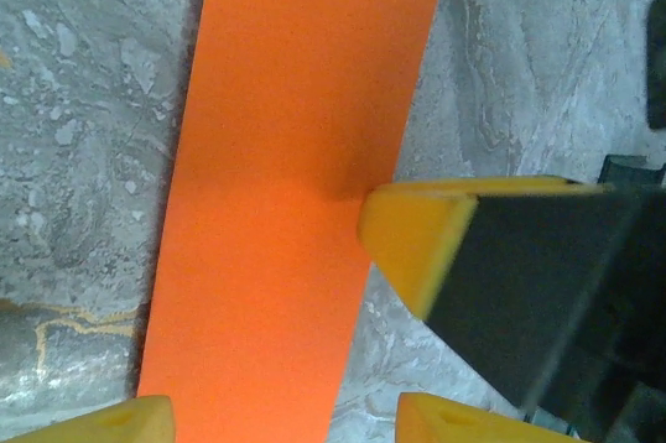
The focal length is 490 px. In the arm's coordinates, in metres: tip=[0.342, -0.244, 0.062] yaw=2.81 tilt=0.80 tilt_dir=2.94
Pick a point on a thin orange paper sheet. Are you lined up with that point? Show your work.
Thin orange paper sheet: pixel (315, 30)
Where the gripper would land, going straight down: (154, 332)
Offset right in the image ≈ 0.056 m
Offset up in the image ≈ 0.072 m
Image right, in the arm's axes = (cos(yaw), sin(yaw)) = (cos(2.81), sin(2.81)) = (-0.946, 0.326)
Image up, in the arm's axes = (-sin(yaw), cos(yaw)) = (-0.326, -0.946)
Move = offset right × image right + offset up × image up = 0.056 × (-0.946, 0.326) + 0.072 × (-0.326, -0.946) = (-0.076, -0.050) m
Target = tip + move = (0.342, -0.244) + (-0.076, -0.050) = (0.266, -0.294) m
Distance to move = √((-0.076)² + (-0.050)²) = 0.091 m
Lined up (within 0.02 m)? 0.091 ≥ 0.02, so no
